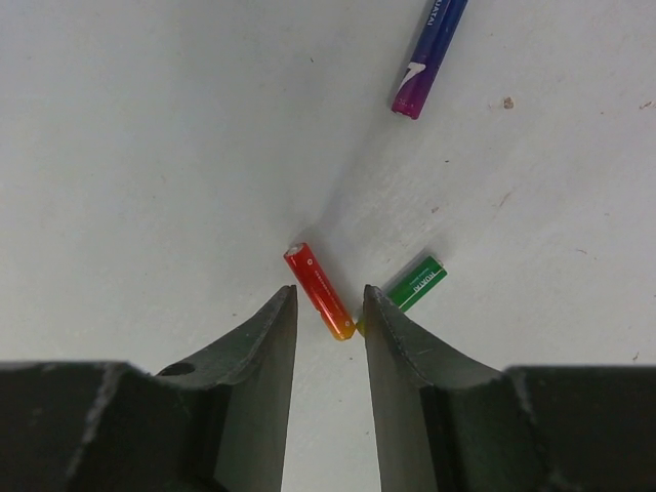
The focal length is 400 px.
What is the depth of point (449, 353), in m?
0.085
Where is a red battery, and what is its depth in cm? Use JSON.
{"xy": [319, 290], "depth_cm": 15.7}
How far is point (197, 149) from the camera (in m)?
0.142
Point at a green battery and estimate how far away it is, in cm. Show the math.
Location: (416, 285)
Edges: (407, 273), (425, 293)
Size in pixels = √((425 − 407)² + (293 − 273)²) = 27 px
Actual size ≈ 1.1 cm
Depth = focal length × actual size / size in pixels = 400 × 1.1 / 27 = 16.3 cm
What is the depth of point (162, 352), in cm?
16.7
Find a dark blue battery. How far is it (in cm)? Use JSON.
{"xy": [431, 50], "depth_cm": 13.2}
